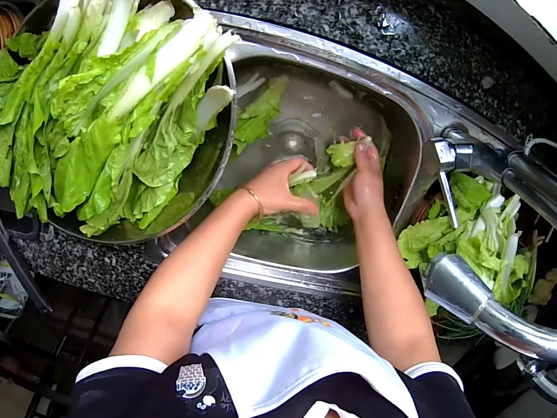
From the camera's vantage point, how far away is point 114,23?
20.6 cm

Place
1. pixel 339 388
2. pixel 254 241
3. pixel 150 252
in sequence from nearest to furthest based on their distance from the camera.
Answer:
1. pixel 339 388
2. pixel 150 252
3. pixel 254 241

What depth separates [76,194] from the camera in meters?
0.243

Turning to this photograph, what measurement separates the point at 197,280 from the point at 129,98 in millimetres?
225

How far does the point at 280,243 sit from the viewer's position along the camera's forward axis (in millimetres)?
551

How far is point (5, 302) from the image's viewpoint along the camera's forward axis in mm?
768

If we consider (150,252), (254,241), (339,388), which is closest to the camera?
(339,388)

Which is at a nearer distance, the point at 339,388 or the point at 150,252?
the point at 339,388

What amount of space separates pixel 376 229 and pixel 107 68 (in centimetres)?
39.0

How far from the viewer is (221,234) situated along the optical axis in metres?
0.396

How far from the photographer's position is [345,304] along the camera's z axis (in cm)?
51.8

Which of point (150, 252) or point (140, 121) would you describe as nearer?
point (140, 121)

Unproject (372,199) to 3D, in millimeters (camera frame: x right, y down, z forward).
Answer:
(139, -16, 436)

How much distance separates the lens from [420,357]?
30.6 centimetres

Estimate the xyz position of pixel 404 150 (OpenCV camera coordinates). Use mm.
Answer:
(205, -97, 462)

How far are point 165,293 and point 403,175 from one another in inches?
15.93

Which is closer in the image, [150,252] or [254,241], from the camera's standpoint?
[150,252]

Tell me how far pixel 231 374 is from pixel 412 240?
345 millimetres

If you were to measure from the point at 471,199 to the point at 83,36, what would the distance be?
511 millimetres

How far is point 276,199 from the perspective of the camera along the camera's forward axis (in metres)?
0.441

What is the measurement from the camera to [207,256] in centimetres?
37.1

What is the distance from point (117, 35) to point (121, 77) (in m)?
0.043

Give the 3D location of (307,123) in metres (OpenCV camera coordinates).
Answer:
(0.048, -0.140, 0.484)
